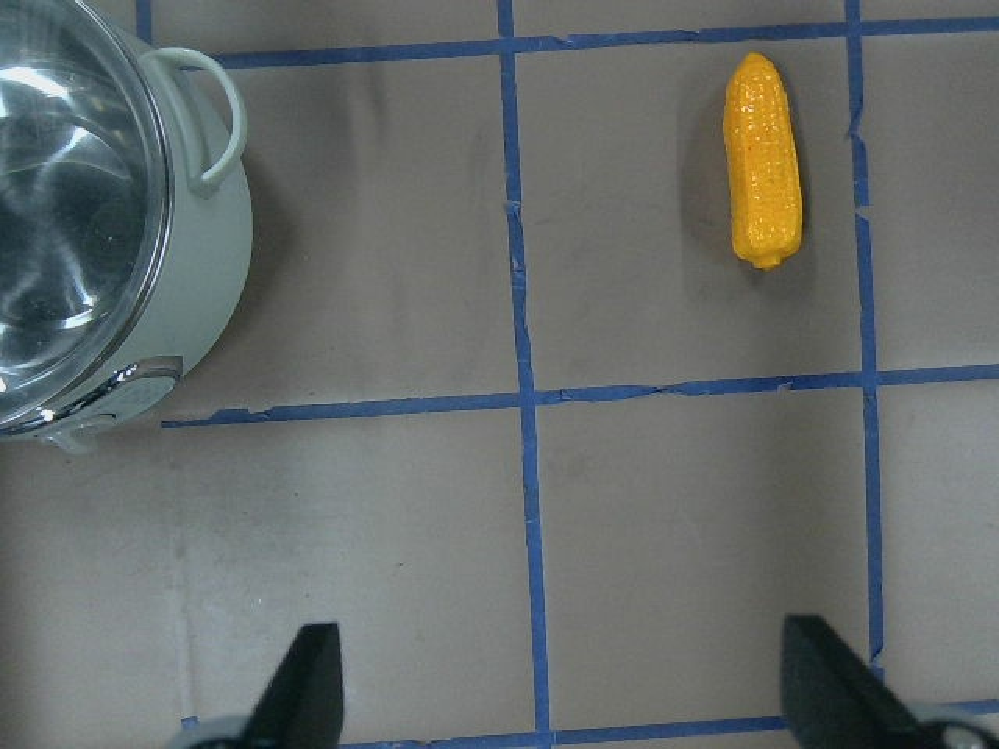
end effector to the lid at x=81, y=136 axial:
24.7 cm
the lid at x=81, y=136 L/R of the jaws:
Left
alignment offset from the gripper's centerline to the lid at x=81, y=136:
Left: 24.1 cm and up: 16.6 cm
